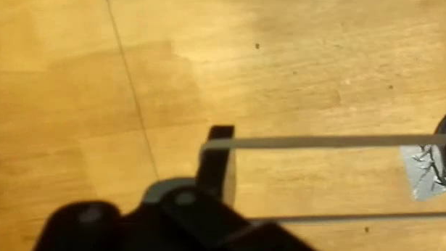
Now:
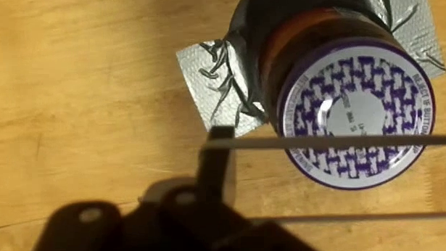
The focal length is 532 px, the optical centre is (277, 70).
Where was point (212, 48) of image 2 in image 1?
[422, 144]
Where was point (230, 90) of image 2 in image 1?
[430, 169]
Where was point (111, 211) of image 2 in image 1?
on the gripper
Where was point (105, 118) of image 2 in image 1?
[352, 180]
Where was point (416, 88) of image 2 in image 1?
out of view
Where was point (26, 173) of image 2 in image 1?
[302, 208]
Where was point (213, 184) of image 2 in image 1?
on the gripper
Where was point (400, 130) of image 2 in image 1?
out of view
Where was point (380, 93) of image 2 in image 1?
out of view
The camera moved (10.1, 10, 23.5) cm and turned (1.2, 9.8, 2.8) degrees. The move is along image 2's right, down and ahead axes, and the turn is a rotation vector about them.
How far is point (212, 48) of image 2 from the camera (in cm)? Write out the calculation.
Match in image 1: (422, 144)
Lens distortion: small
Without the rotation = (422, 144) rotated by (-1.2, -9.8, -2.8) degrees = (332, 148)
Disparity in x = 332 − 212 = 120 px
Pixels from centre = 332 − 277 = 55 px
Depth = (focal length × move right − pixels from centre × move ahead) / disparity = (532 × 10.1 − 55 × 23.5) / 120 = (5373.2 − 1292.5) / 120 = 4080.7 / 120 = 34.0 cm
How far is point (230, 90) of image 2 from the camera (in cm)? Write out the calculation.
Match in image 1: (430, 169)
Lens distortion: small
Without the rotation = (430, 169) rotated by (-1.2, -9.8, -2.8) degrees = (340, 172)
Disparity in x = 340 − 230 = 110 px
Pixels from centre = 340 − 277 = 63 px
Depth = (focal length × move right − pixels from centre × move ahead) / disparity = (532 × 10.1 − 63 × 23.5) / 110 = (5373.2 − 1480.5) / 110 = 3892.7 / 110 = 35.4 cm
